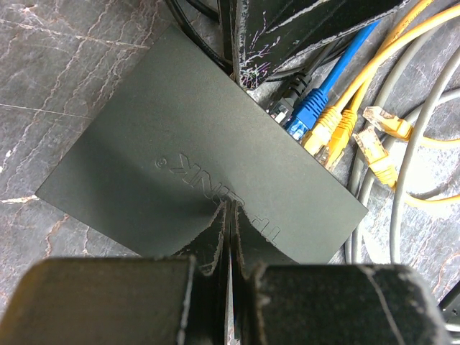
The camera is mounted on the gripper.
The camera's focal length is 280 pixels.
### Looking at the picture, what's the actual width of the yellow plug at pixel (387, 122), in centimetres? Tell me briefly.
About 1.2cm, judging by the image.

